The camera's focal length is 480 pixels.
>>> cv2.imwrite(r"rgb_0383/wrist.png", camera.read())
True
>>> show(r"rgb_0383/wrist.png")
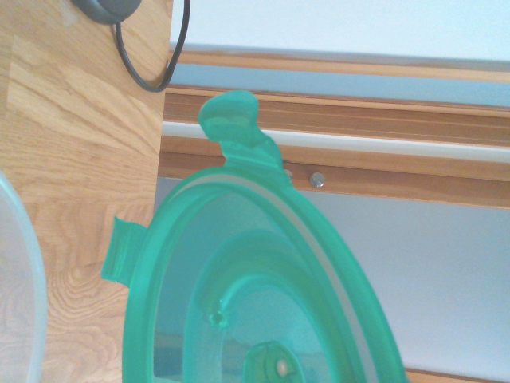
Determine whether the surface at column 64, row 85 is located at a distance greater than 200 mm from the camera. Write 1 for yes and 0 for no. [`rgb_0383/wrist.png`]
1
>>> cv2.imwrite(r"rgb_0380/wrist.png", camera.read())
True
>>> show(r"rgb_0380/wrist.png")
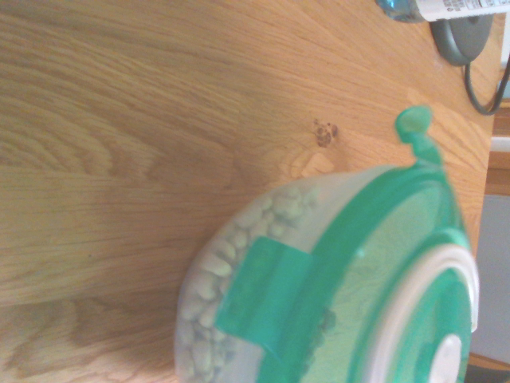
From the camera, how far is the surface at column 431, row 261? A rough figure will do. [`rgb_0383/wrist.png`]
1902 mm.
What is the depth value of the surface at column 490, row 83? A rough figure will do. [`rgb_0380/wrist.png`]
538 mm.
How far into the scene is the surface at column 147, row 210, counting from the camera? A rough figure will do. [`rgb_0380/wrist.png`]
213 mm.
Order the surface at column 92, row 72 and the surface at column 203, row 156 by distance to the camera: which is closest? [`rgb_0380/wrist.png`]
The surface at column 92, row 72.
